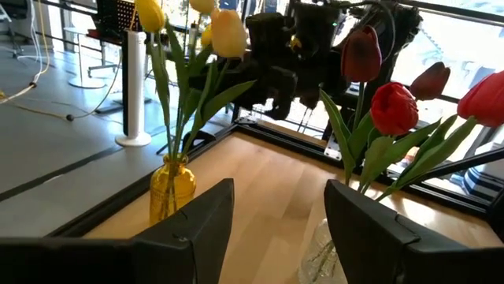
Suppose the image is rotated so its right edge becomes the top edge. Would the yellow vase be above or below the red tulip near (394, 111)? -> Below.
With focus locked on the red tulip near (394, 111), does the yellow vase sit behind the focus or in front of the focus? -> Behind the focus.
Which direction, right or left, would a camera pan that heads away from the yellow vase? -> Right.
If the red tulip near (394, 111) and the yellow vase were towed in a line straight toward the camera, would the yellow vase be in front? -> No.
Poking the yellow tulip near (228, 30) so it drifts away from the red tulip near (394, 111): right or left side, as the camera sees it? -> Right.
